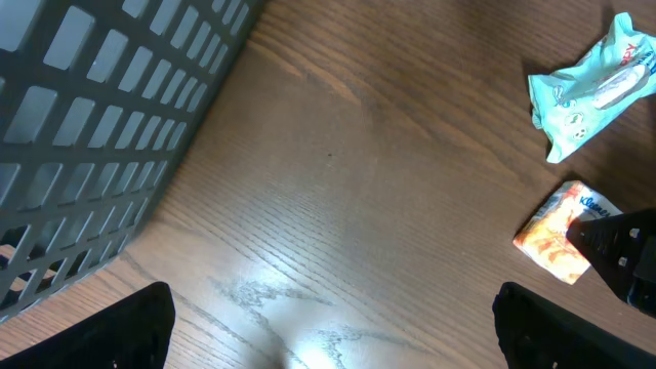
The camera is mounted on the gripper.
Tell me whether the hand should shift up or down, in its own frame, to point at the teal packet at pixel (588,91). up
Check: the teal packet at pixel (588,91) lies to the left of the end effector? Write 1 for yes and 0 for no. 0
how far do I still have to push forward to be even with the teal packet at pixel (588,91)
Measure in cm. 20.2
